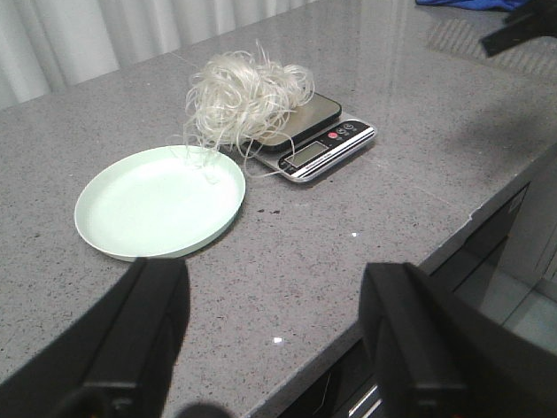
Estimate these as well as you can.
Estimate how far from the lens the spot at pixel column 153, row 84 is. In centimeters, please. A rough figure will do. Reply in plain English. The spot at pixel column 153, row 84 appears at a camera distance of 73 centimetres.
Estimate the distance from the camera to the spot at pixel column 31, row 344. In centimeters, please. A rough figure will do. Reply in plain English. From where the picture was taken, the spot at pixel column 31, row 344 is about 37 centimetres away.
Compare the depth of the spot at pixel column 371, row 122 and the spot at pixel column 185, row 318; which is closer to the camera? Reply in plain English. In this photo, of the spot at pixel column 371, row 122 and the spot at pixel column 185, row 318, the one closer to the camera is the spot at pixel column 185, row 318.
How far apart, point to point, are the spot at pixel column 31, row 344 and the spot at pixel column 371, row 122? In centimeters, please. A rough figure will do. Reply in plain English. The 3D distance between the spot at pixel column 31, row 344 and the spot at pixel column 371, row 122 comes to 47 centimetres.
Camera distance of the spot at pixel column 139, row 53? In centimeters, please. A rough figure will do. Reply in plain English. The depth of the spot at pixel column 139, row 53 is 81 centimetres.
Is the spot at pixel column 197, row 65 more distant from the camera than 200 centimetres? No
